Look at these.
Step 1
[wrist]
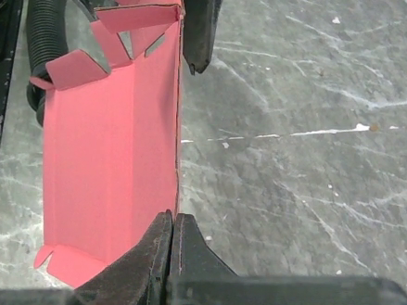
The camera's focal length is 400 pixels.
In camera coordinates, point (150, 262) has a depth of 94 millimeters.
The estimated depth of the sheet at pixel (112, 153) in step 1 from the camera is 241 millimeters.
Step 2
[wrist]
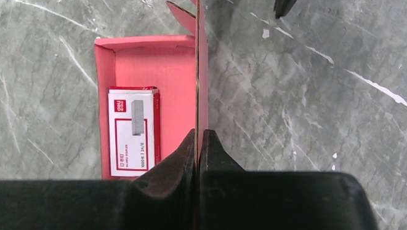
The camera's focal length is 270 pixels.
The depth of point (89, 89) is 233 millimeters.
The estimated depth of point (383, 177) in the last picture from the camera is 231 millimeters.
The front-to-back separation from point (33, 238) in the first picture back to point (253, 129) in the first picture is 78 millimeters.
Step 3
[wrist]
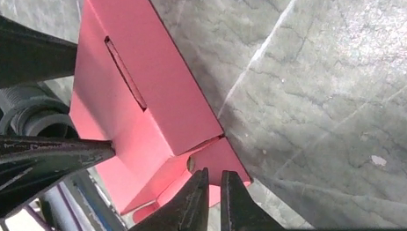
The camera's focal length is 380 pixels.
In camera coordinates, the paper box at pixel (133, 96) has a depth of 166 millimeters.
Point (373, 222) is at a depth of 109 millimeters.
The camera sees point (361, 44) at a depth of 93 millimeters.
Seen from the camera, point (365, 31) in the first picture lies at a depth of 561 millimeters.
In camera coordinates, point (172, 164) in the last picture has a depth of 166 millimeters.
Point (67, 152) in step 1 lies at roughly 278 millimeters from the camera.
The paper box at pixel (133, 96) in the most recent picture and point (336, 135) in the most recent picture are 90 millimeters apart.
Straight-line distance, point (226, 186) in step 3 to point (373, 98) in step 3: 50 millimeters.
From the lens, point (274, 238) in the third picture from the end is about 405 millimeters away.
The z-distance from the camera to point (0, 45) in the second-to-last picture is 231 millimeters.
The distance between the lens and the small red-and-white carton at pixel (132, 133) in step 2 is 216 millimeters.
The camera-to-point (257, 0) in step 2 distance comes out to 218 millimeters.
